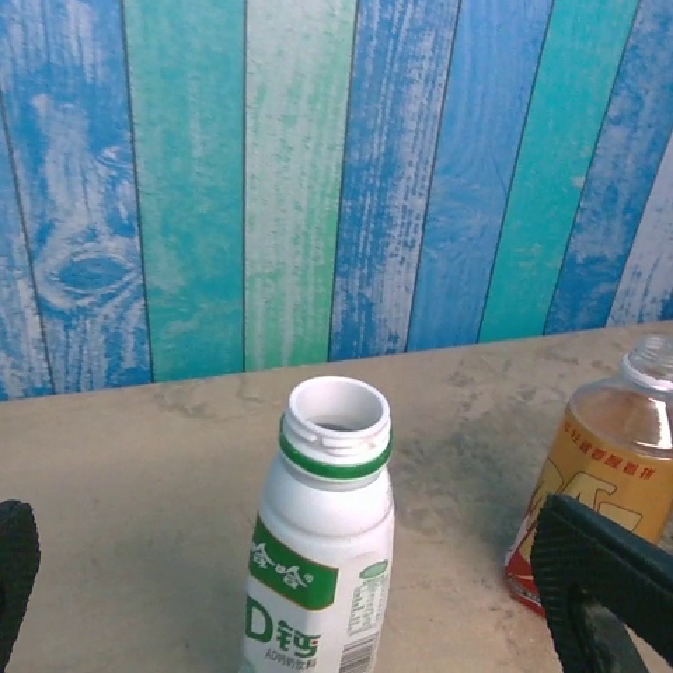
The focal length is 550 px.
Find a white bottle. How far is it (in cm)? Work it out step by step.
Position in the image: (323, 536)
Edge pixels: (257, 521), (393, 532)
Span in the image = sqrt((393 - 257)^2 + (532 - 521)^2) = 136 px
Actual span ≈ 5.0 cm
Distance from the camera = focal length * actual span / span in the image = 550 * 5.0 / 136 = 20.2 cm
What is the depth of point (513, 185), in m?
0.57
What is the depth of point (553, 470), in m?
0.31
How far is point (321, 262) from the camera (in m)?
0.55
